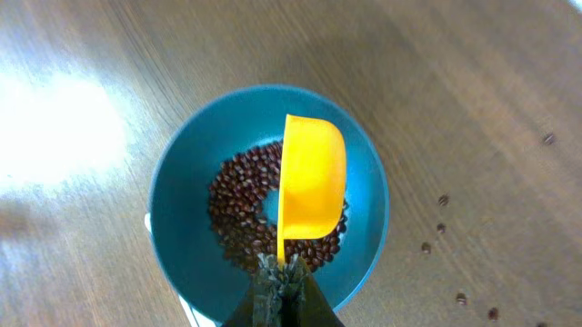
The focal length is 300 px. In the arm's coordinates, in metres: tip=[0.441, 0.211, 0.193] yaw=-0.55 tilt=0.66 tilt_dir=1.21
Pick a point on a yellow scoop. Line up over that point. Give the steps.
Yellow scoop: pixel (312, 184)
Going straight down, the gripper lands at: (316, 244)
Error right in the image ~ 0.006 m
Error up in the image ~ 0.033 m
Image right, in the arm's axes = (cos(yaw), sin(yaw)) = (cos(-0.55), sin(-0.55)) = (0.853, -0.523)
Image up, in the arm's axes = (-sin(yaw), cos(yaw)) = (0.523, 0.853)
Move = error right * image right + error up * image up = 0.006 * (0.853, -0.523) + 0.033 * (0.523, 0.853) = (0.022, 0.025) m
Target = tip + move = (0.441, 0.211) + (0.022, 0.025) = (0.463, 0.236) m
Length of the move = sqrt(0.022**2 + 0.025**2) = 0.033 m
Lined up before moving (within 0.02 m)? 0.033 >= 0.02, so no
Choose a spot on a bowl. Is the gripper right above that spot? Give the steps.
Bowl: pixel (239, 123)
Going straight down, the gripper lands at: (316, 244)
Error right in the image ~ -0.061 m
Error up in the image ~ 0.099 m
Image right, in the arm's axes = (cos(yaw), sin(yaw)) = (cos(-0.55), sin(-0.55)) = (0.853, -0.523)
Image up, in the arm's axes = (-sin(yaw), cos(yaw)) = (0.523, 0.853)
Move = error right * image right + error up * image up = -0.061 * (0.853, -0.523) + 0.099 * (0.523, 0.853) = (0.000, 0.116) m
Target = tip + move = (0.441, 0.211) + (0.000, 0.116) = (0.441, 0.327) m
Length of the move = sqrt(0.000**2 + 0.116**2) = 0.116 m
Lined up (within 0.02 m)? 0.116 >= 0.02, so no
